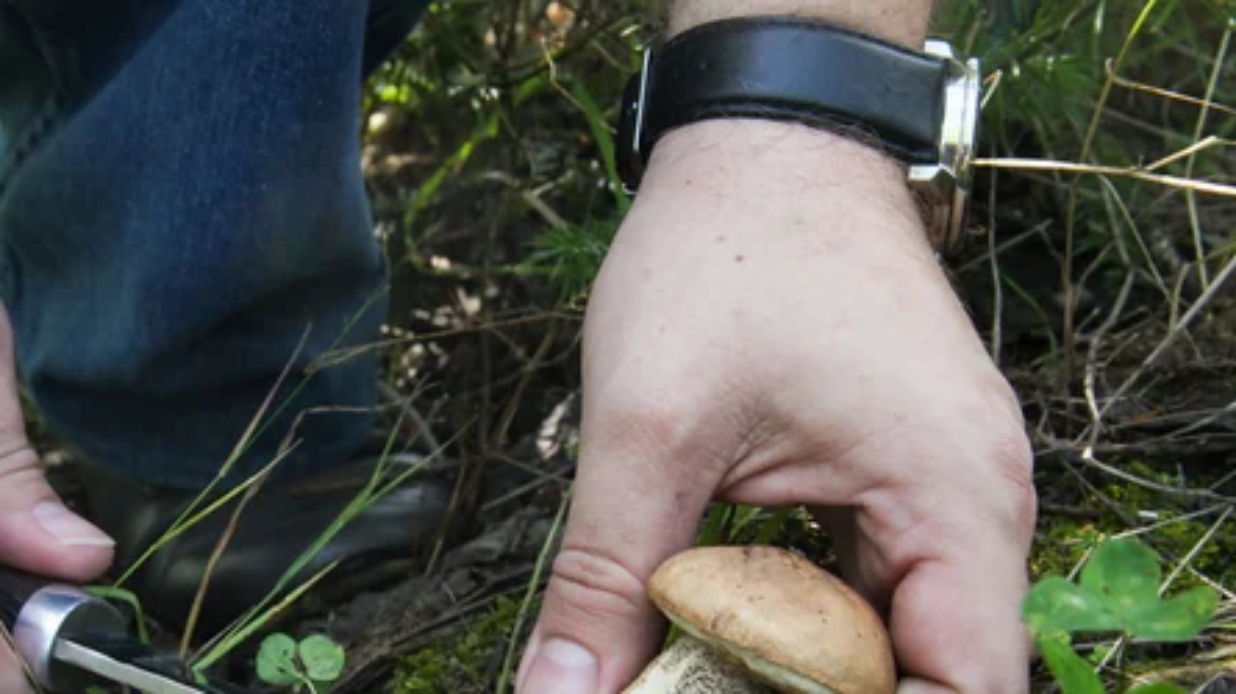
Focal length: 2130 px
| the brown mushroom cap end-to-end length (centimetres) | 5.2 |
| range to the dark shoe (centimetres) | 60.3 |
